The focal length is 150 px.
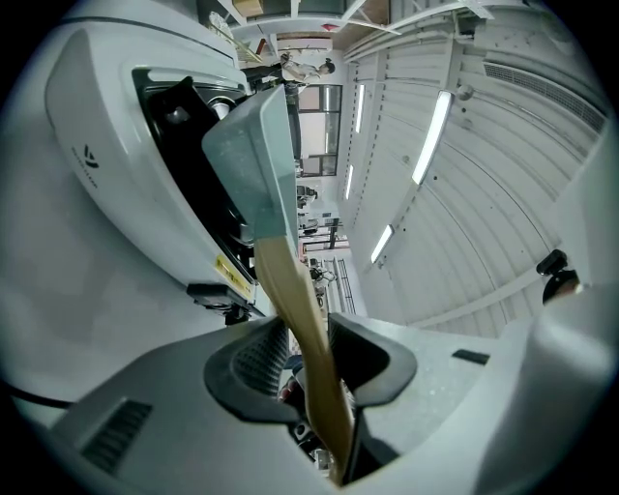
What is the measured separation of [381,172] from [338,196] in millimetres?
1931

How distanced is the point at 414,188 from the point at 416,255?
1185 millimetres

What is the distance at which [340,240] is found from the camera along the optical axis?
5.09 m

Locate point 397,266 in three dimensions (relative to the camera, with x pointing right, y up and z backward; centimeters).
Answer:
(191.1, -45.2, -285.7)

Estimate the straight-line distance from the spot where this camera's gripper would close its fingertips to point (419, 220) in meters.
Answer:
2.79

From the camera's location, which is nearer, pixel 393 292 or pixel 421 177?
pixel 421 177

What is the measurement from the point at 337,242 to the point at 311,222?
1.14 metres

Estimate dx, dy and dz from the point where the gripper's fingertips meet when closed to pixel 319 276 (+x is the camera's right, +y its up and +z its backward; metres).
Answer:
(0.212, -0.638, -3.031)

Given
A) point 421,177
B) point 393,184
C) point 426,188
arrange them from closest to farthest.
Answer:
point 421,177, point 426,188, point 393,184

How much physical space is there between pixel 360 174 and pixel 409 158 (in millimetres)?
2073

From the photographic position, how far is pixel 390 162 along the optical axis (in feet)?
8.78

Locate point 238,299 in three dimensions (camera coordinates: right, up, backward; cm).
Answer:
(-9.2, -7.0, -17.2)

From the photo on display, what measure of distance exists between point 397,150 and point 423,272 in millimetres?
2373

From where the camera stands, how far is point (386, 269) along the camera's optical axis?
3343mm

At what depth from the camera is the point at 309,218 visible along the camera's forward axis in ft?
16.99

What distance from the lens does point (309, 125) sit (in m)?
4.13

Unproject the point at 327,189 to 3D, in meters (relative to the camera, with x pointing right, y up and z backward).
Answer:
(0.615, 1.966, -4.840)

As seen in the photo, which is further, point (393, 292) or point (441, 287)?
point (393, 292)

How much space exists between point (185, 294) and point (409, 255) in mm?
3122

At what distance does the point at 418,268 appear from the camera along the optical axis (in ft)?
7.35

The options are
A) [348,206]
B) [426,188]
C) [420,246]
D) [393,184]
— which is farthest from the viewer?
[348,206]

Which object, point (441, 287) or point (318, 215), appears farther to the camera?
point (318, 215)

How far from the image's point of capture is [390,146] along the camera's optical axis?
2.52 metres

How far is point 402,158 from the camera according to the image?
2.25m

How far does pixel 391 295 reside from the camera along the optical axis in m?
3.13

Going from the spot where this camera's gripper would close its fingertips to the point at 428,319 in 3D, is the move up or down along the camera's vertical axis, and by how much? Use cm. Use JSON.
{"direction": "down", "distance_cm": 109.3}
